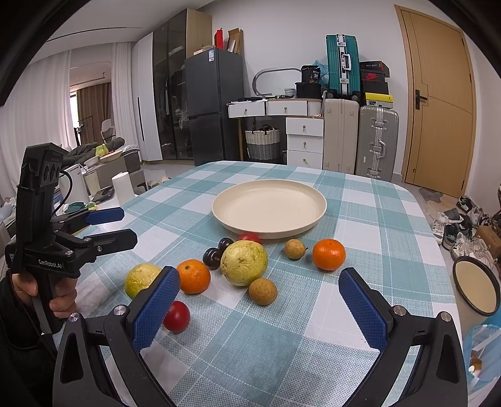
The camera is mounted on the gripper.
Between the brown longan and the mandarin, the object deeper in the scene is the mandarin.
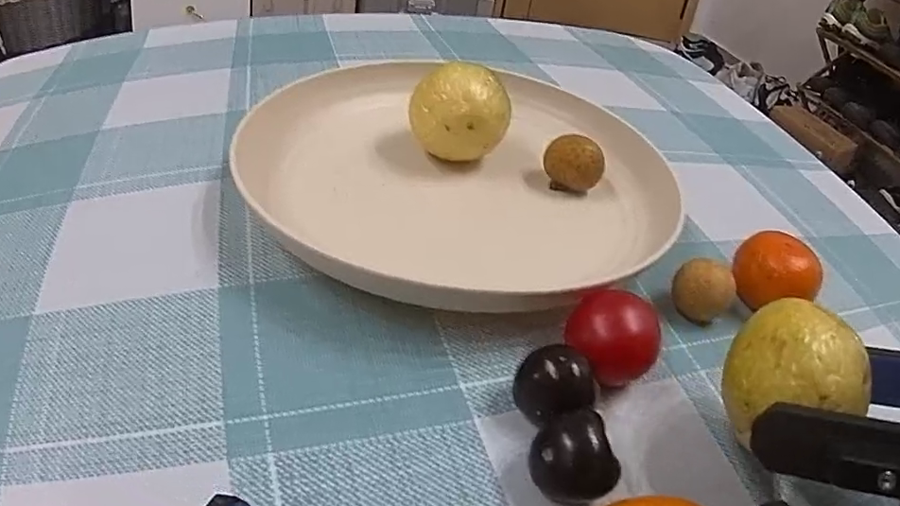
Between the small brown longan and the red tomato, the object deeper in the scene is the small brown longan.
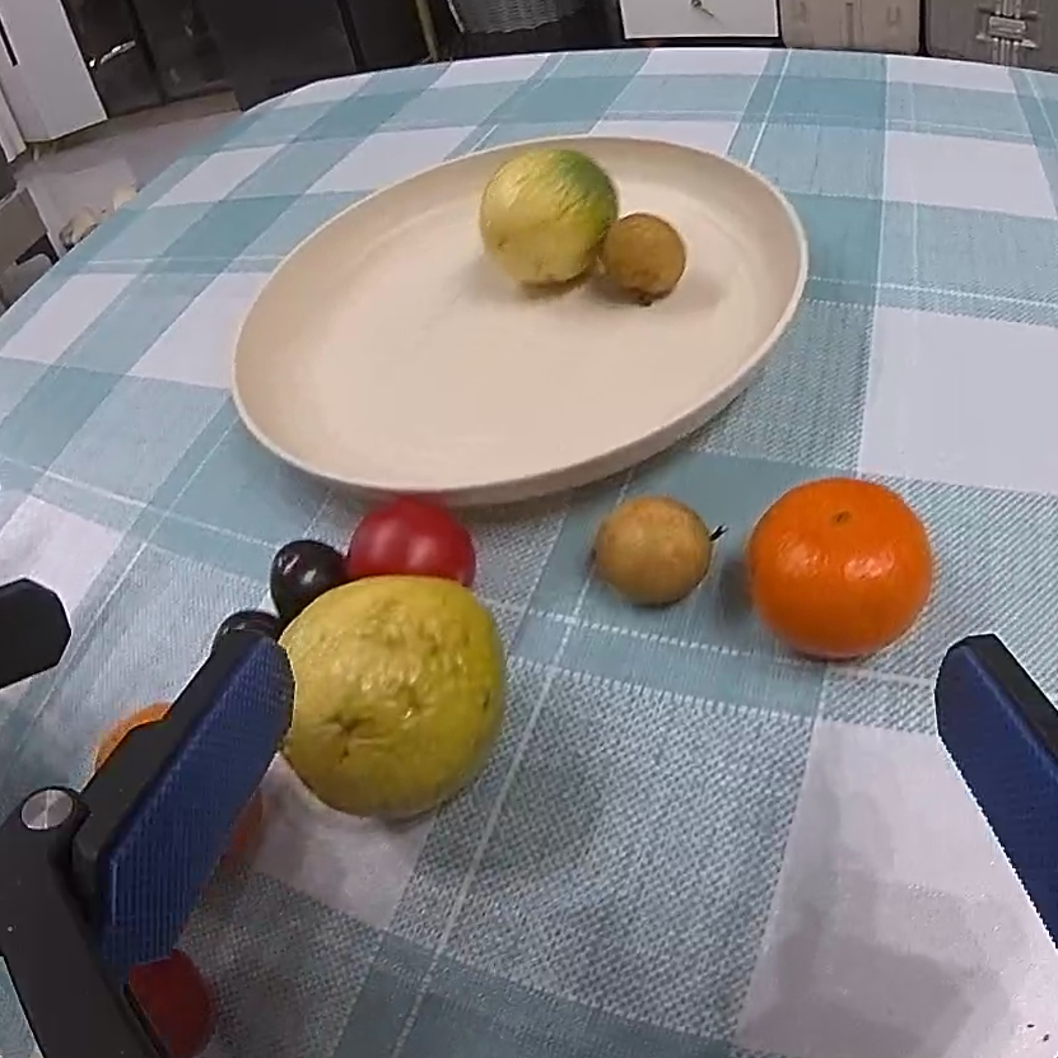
Between the cream plate and the mandarin, the object deeper in the scene is the cream plate.
